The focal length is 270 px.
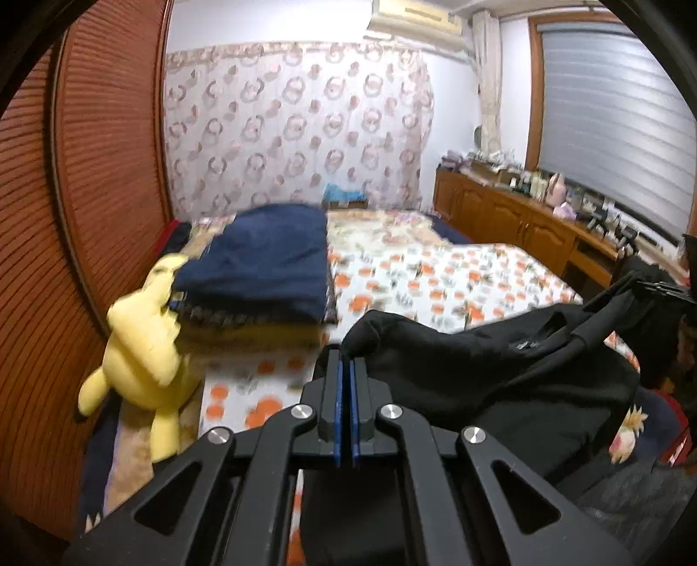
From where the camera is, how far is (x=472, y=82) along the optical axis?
177.1 cm

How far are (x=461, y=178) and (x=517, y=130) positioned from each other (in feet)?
2.279

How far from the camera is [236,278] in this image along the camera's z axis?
25.1 cm

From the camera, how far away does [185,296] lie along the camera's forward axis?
0.241m

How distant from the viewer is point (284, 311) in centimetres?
25.3

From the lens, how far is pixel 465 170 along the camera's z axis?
189.1 cm

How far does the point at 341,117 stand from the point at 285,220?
1.917 m

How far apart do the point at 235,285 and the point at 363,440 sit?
21.8 centimetres

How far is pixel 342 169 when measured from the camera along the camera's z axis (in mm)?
2066

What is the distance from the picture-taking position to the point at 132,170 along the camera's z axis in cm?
68.3

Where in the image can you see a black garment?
(501, 370)

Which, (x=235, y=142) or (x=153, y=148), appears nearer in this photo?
(x=153, y=148)

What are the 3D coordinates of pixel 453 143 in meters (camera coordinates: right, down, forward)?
(1.014, -1.375, 2.108)

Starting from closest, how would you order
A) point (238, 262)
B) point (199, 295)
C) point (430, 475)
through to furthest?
point (430, 475), point (199, 295), point (238, 262)

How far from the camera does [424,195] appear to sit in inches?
92.16

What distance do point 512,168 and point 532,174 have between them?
0.605 feet

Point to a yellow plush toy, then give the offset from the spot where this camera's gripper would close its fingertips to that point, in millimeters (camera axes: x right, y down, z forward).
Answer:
(144, 348), offset (-351, 69, 229)

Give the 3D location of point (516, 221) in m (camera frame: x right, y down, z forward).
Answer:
(1.102, -0.436, 1.440)

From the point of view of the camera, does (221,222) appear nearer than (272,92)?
Yes
